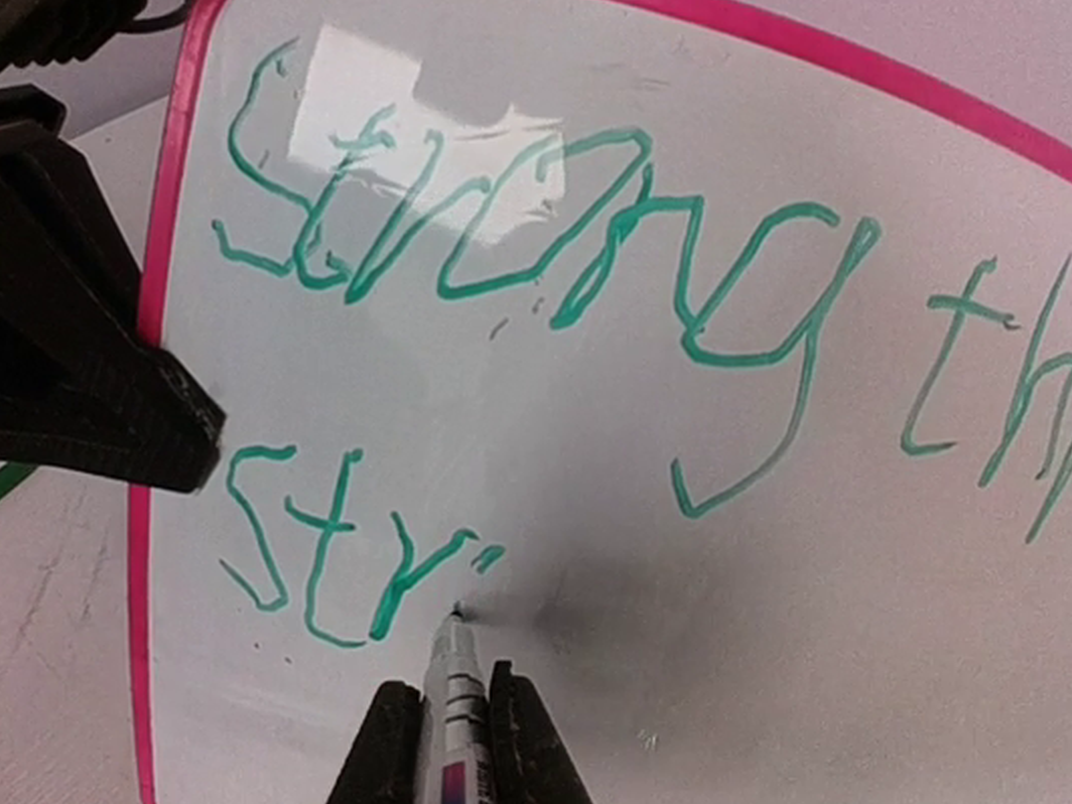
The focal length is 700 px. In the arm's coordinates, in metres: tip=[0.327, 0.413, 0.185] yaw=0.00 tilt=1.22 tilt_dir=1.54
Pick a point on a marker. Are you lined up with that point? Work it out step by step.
Marker: at (466, 782)
Where the gripper would land if lowered vertically: (466, 707)
Offset right in the picture ~ -0.003 m
Offset up in the picture ~ -0.016 m
Picture right, in the arm's axes = (cos(yaw), sin(yaw)) = (cos(0.00), sin(0.00)) = (1.000, 0.000)
Picture up, in the arm's axes = (-sin(yaw), cos(yaw)) = (0.000, 1.000)
Move = offset right * picture right + offset up * picture up = -0.003 * (1.000, 0.000) + (-0.016) * (0.000, 1.000) = (-0.003, -0.016) m
New position = tip + move = (0.327, 0.413) + (-0.003, -0.016) = (0.324, 0.397) m
Length of the move = sqrt((-0.003)**2 + (-0.016)**2) = 0.016 m
Lined up (within 0.02 m)? 0.016 < 0.02, so yes
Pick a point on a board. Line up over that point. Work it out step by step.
Board: at (728, 682)
Where the gripper would land if lowered vertically: (466, 707)
Offset right in the picture ~ 0.059 m
Offset up in the picture ~ 0.011 m
Picture right, in the arm's axes = (cos(yaw), sin(yaw)) = (cos(0.00), sin(0.00)) = (1.000, 0.000)
Picture up, in the arm's axes = (-sin(yaw), cos(yaw)) = (0.000, 1.000)
Move = offset right * picture right + offset up * picture up = 0.059 * (1.000, 0.000) + 0.011 * (0.000, 1.000) = (0.059, 0.011) m
New position = tip + move = (0.327, 0.413) + (0.059, 0.011) = (0.386, 0.424) m
Length of the move = sqrt(0.059**2 + 0.011**2) = 0.060 m
Lined up to begin with (within 0.02 m)? 0.060 >= 0.02, so no
